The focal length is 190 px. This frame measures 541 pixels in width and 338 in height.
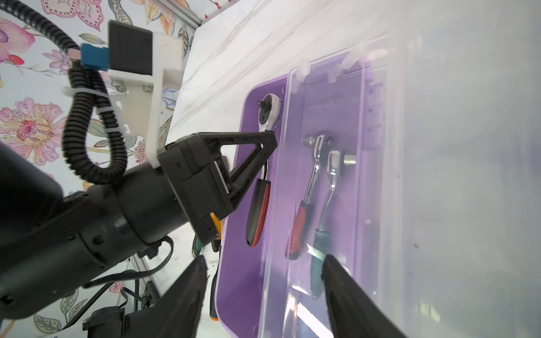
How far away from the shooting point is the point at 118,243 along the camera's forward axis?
4.82 inches

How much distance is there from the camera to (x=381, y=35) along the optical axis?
0.723 ft

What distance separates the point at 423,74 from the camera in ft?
0.611

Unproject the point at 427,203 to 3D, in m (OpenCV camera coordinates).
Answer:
(0.145, 0.036, 0.166)

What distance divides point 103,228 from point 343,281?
0.138m

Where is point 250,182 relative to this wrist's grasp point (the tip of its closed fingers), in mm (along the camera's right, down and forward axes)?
(-10, -31, 77)

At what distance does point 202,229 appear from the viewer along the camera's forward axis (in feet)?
0.407

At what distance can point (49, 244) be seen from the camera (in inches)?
4.17

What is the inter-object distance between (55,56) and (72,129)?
0.598 m

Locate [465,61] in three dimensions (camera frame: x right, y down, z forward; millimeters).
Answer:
(179, -81, 167)

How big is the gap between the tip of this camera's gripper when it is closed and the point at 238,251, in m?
0.164

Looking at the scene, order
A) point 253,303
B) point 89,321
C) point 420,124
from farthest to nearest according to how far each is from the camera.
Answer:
1. point 89,321
2. point 253,303
3. point 420,124

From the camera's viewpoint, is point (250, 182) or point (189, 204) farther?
point (250, 182)

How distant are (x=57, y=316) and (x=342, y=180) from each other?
2.827 feet

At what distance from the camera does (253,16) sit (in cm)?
41.8

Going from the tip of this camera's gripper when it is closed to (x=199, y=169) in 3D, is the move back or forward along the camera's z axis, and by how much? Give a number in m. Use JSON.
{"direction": "forward", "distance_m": 0.036}

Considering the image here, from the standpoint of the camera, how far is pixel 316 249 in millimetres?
216

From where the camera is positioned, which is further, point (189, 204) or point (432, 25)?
point (432, 25)

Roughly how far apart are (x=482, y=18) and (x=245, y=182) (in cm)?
24.7

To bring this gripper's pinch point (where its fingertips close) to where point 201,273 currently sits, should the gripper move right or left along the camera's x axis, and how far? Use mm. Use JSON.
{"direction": "left", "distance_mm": 27}

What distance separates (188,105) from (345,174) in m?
0.505

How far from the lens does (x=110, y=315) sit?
1.206ft

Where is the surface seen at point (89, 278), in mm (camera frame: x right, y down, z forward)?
(-111, 71, 121)

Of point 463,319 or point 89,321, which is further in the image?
point 89,321

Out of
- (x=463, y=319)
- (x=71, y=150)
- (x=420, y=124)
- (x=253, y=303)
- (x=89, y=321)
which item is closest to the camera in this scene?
(x=71, y=150)

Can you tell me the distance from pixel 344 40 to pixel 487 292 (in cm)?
27.2

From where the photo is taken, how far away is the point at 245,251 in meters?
0.252
